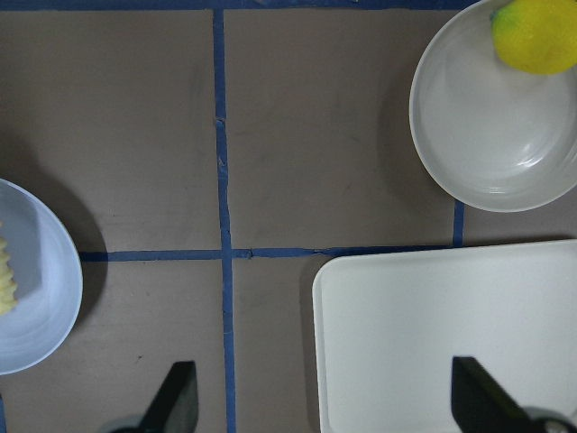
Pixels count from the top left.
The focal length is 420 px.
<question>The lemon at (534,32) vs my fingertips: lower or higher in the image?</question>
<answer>Higher.</answer>
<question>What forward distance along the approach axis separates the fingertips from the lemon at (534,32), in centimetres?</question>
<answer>Around 21.1 centimetres.</answer>
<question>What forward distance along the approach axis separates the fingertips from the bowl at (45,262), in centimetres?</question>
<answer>Around 25.6 centimetres.</answer>
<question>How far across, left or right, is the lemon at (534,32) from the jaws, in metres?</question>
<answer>0.191 metres right.</answer>
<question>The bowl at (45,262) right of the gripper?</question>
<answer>No.</answer>
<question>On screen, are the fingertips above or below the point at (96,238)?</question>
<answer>Below.</answer>
